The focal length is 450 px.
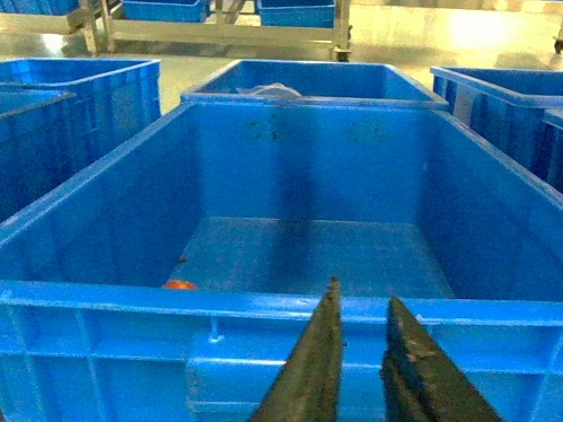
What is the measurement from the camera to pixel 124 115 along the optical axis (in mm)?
834

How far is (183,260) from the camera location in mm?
516

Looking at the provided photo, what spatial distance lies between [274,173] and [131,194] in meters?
0.243

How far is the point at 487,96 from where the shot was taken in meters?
0.679

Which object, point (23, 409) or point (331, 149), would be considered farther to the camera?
point (331, 149)

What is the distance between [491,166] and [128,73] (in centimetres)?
69.3

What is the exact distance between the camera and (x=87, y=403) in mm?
205

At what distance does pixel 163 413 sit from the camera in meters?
0.203

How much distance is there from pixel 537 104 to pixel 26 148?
24.16 inches

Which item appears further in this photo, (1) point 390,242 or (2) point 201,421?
(1) point 390,242

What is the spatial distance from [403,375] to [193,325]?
11.7 cm

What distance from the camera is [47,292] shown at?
18.1 cm

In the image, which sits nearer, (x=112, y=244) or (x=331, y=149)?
(x=112, y=244)

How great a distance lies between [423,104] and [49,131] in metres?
0.457

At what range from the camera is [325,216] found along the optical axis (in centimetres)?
60.6

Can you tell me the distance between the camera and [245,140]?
57.0 cm

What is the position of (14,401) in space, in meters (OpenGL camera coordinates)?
(-0.120, -0.086, -0.212)

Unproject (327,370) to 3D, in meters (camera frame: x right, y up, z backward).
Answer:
(0.008, -0.027, -0.076)

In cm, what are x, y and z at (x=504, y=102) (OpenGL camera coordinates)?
(30.9, 15.1, -60.7)

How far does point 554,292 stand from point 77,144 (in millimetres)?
602

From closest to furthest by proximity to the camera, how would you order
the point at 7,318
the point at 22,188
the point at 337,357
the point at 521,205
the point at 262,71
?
the point at 337,357
the point at 7,318
the point at 521,205
the point at 22,188
the point at 262,71

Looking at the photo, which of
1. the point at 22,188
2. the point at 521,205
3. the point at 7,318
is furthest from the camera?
the point at 22,188

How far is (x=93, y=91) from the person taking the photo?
2.316ft
